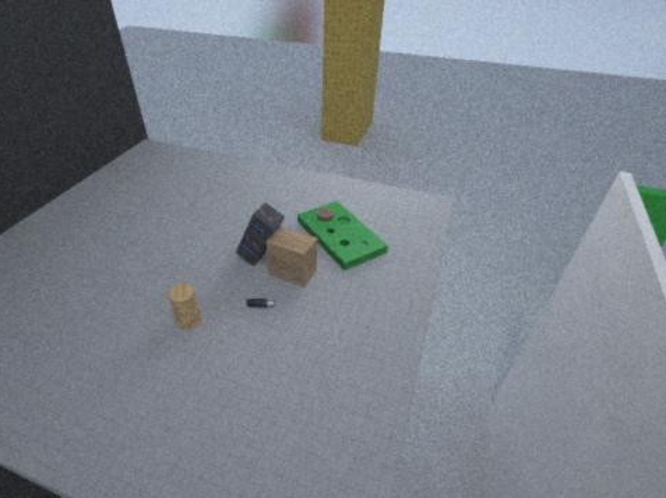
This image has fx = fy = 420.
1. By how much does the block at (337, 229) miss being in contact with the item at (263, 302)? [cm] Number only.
15.6
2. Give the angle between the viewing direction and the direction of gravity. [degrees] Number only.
50
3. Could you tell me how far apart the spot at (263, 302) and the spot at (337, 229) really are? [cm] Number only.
24.5
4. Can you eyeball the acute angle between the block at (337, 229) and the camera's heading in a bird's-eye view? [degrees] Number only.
35
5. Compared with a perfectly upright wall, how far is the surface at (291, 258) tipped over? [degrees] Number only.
1
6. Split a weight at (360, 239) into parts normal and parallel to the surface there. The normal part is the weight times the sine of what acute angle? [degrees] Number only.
89
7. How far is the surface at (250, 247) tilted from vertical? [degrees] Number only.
0
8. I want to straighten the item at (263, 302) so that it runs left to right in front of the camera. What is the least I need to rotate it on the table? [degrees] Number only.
1
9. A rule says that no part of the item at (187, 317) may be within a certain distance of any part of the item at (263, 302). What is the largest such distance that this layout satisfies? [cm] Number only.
8.0
